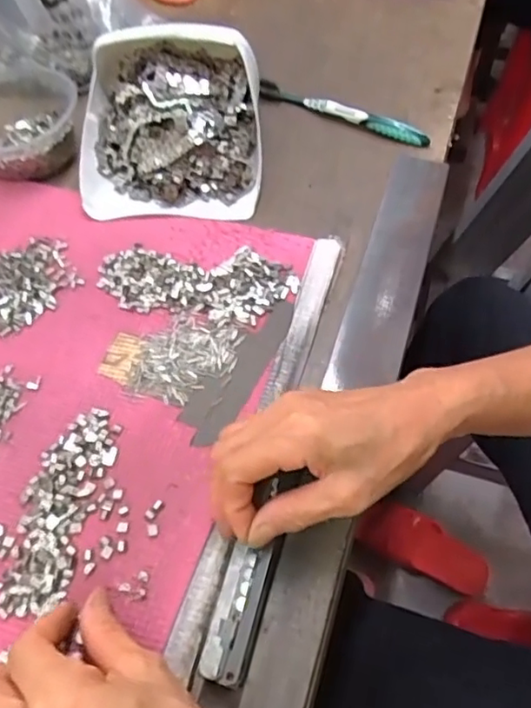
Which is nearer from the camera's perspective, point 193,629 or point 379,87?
point 193,629

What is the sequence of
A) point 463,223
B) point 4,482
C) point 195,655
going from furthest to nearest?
1. point 463,223
2. point 4,482
3. point 195,655

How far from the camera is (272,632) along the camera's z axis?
34.9 centimetres

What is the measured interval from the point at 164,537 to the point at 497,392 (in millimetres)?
211

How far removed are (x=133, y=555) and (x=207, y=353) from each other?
137mm

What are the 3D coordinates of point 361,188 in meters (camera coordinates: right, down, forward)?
(0.085, -0.147, 0.513)

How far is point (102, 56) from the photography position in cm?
52.4

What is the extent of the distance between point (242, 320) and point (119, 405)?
10.3cm

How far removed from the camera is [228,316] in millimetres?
438

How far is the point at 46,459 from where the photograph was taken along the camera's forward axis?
1.299 feet

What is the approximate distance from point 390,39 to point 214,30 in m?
0.22

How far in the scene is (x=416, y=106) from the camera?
56.1cm

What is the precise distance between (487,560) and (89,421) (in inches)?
32.27

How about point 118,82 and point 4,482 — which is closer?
point 4,482

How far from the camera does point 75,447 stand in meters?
0.40

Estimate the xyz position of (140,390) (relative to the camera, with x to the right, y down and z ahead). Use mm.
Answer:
(-84, 24, 418)

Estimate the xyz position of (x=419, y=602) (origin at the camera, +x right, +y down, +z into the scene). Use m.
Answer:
(0.252, 0.400, 0.989)

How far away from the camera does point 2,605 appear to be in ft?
1.17

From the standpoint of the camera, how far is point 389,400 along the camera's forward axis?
319 mm

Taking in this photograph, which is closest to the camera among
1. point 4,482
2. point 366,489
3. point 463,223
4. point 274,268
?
point 366,489

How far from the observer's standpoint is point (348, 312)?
44.1 cm

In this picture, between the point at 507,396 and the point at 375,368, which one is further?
the point at 375,368

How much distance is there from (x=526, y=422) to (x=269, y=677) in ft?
0.67
